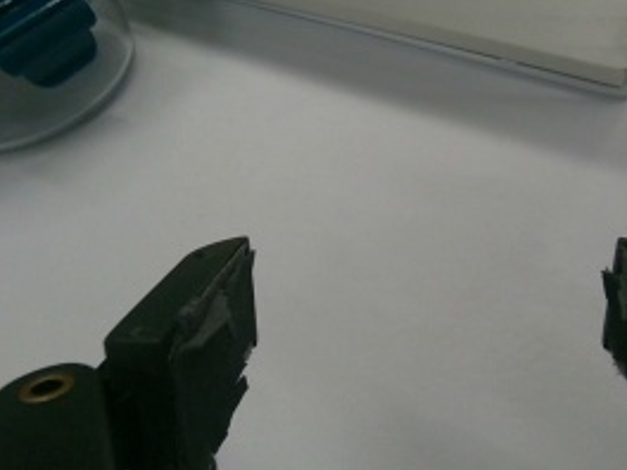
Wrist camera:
Depth to the blue clip @ (x=43, y=53), please. I need it in cm.

25.9 cm

Is the point at (x=369, y=257) or the point at (x=217, y=200) the nearer one?

The point at (x=369, y=257)

How far off is the point at (x=459, y=314) from whoever took this picture, in cm?

18.4 cm

How far is the point at (x=146, y=77) from where the picture was taken, in cm?

31.9 cm

What's the 3D distance the blue clip @ (x=43, y=53) to the point at (x=217, y=200), in cm?

10.6 cm

Find the depth of the point at (x=214, y=338). I need it in cm.

8.1 cm

depth from camera for the point at (x=355, y=20)
I need it in cm.

29.3 cm

